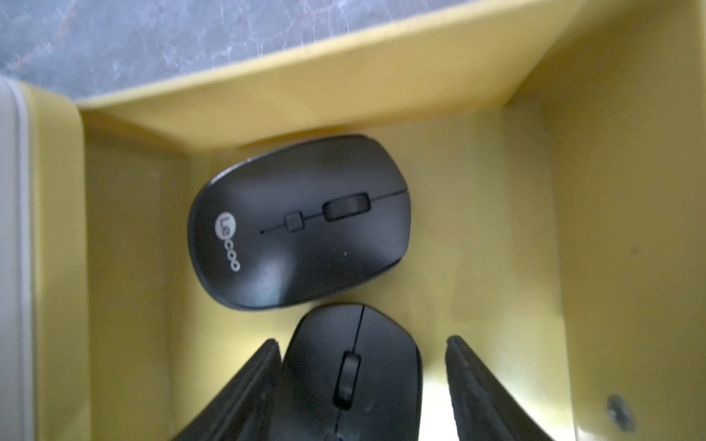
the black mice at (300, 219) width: 56 mm
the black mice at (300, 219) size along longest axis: 92 mm
